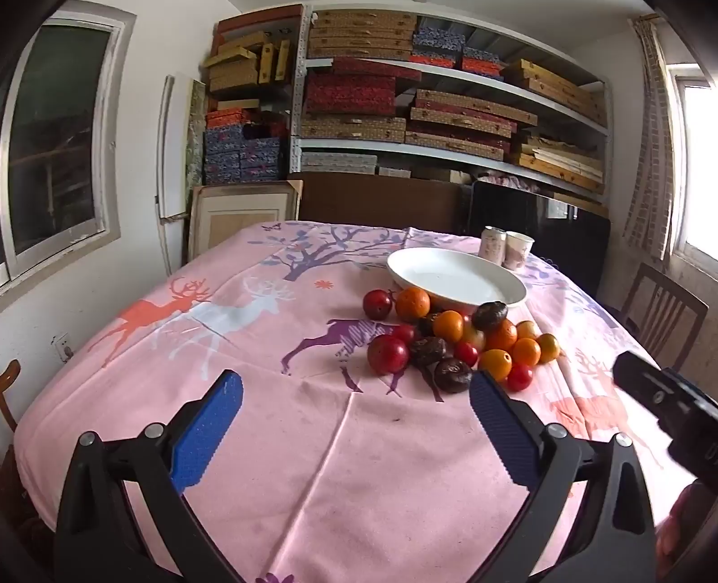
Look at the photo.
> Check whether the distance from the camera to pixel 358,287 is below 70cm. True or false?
True
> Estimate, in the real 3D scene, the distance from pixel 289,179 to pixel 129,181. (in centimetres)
84.5
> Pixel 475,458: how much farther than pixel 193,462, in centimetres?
11.6
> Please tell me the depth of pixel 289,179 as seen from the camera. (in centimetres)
132.1
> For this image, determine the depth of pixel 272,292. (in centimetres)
42.0
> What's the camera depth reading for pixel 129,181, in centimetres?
90.7
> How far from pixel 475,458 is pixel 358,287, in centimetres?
32.6
